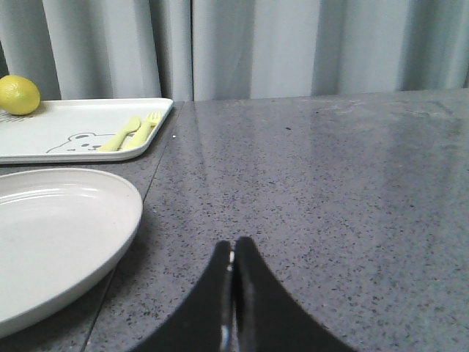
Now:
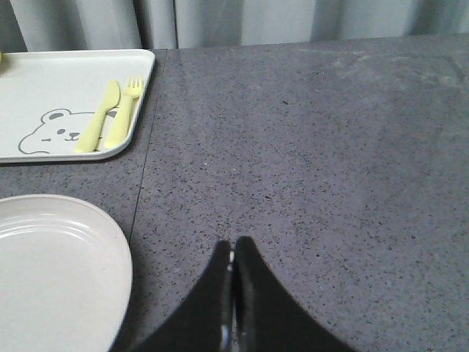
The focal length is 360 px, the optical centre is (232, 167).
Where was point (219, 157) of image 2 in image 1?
[227, 159]
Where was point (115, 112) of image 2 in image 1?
[134, 134]
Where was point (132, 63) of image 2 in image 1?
[152, 108]
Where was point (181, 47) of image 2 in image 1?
[196, 100]
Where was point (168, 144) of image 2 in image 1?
[181, 153]
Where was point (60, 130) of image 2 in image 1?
[84, 144]
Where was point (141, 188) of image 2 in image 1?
[153, 178]
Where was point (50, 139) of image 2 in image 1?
[74, 149]
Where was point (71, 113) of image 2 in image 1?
[95, 135]
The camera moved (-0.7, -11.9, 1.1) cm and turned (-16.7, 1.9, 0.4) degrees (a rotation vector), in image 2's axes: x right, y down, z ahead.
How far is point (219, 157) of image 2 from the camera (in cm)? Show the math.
In image 1: (227, 159)
Lens distortion: small
With the camera's turn undone = (227, 159) rotated by (16.7, -1.9, -0.4) degrees = (214, 50)
Shift in y = 50 - 157 = -107 px
Pixels from centre = 50 - 167 = -117 px
Depth = (focal length · move down - pixels from centre · move ahead) / shift = (360 · (-11.9) - (-117) · 1.1) / (-107) = (-4284 - (-128.7)) / (-107) = -4155.3 / (-107) = 38.8 cm
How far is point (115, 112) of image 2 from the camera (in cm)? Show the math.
In image 1: (134, 134)
Lens distortion: small
With the camera's turn undone = (134, 134) rotated by (16.7, -1.9, -0.4) degrees = (113, 22)
Shift in y = 22 - 112 = -90 px
Pixels from centre = 22 - 167 = -145 px
Depth = (focal length · move down - pixels from centre · move ahead) / shift = (360 · (-11.9) - (-145) · 1.1) / (-90) = (-4284 - (-159.5)) / (-90) = -4124.5 / (-90) = 45.8 cm
